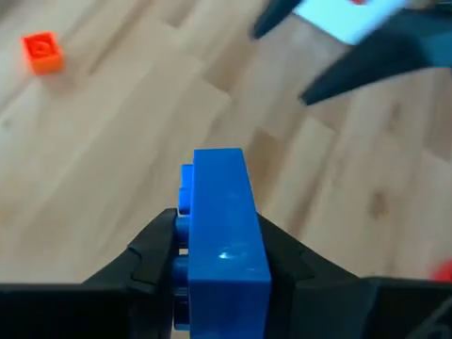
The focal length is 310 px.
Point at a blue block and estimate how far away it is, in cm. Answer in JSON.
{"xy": [228, 267], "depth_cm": 7.0}
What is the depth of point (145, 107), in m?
0.314
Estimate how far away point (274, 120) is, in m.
0.334
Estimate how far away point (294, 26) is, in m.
0.385
